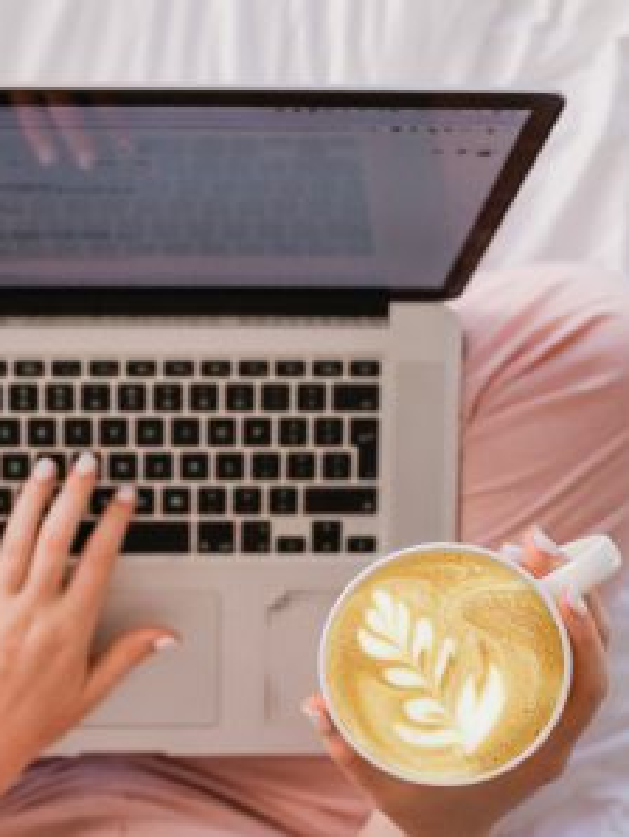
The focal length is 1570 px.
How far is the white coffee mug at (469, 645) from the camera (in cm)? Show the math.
Edges: (334, 726), (619, 550)
Actual span ≈ 15.3 cm
Apparent span = √((619 − 334)² + (726 − 550)²) = 335 px
Depth = focal length × actual span / apparent span = 1570 × 15.3 / 335 = 71.7 cm
